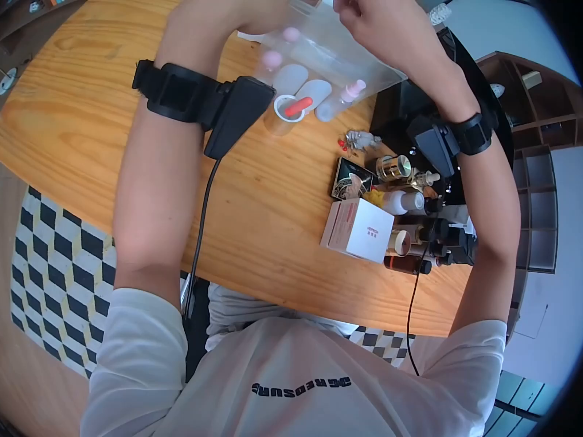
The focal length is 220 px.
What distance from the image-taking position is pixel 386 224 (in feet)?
0.984

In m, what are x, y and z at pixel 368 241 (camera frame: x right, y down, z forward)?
(0.105, 0.031, 0.289)

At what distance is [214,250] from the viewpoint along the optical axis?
11.10 inches

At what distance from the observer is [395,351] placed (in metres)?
1.532

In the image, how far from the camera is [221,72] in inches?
11.28

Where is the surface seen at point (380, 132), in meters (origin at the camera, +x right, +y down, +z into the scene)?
(0.176, -0.163, 0.387)

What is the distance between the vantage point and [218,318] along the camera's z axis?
1.566 ft

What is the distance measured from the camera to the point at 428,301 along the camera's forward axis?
45.1 centimetres

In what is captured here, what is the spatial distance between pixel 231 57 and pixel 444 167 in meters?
0.363

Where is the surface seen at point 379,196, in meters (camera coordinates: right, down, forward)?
(0.137, -0.033, 0.328)

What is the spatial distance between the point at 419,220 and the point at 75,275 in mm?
1401

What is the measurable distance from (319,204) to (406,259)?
0.185 meters

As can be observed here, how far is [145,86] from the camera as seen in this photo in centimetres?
10.3

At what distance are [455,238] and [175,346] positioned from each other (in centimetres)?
48.8

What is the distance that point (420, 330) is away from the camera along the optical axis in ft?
1.473

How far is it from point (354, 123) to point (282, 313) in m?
0.426

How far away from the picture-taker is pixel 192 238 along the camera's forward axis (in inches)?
10.64
